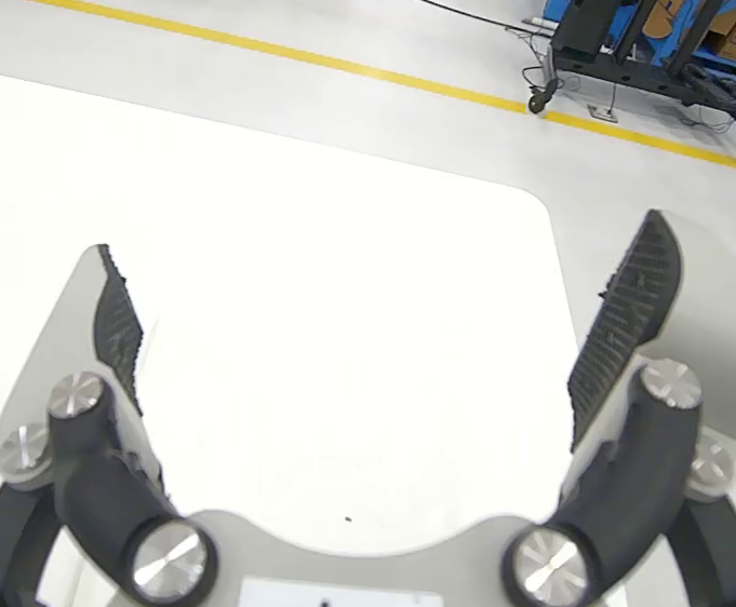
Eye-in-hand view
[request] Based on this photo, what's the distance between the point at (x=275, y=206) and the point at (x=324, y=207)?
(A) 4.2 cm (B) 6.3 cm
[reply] (A) 4.2 cm
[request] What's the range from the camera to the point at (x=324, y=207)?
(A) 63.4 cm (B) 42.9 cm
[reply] (B) 42.9 cm
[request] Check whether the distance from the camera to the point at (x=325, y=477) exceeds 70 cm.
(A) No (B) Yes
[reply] (A) No
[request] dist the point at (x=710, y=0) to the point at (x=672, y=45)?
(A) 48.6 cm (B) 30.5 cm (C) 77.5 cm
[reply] (A) 48.6 cm
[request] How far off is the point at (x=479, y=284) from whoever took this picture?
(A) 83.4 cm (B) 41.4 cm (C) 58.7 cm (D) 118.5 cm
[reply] (B) 41.4 cm
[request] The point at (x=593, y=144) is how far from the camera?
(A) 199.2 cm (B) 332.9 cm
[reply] (A) 199.2 cm
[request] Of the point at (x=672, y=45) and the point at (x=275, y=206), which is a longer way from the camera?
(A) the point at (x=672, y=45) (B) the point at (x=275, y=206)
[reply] (A) the point at (x=672, y=45)
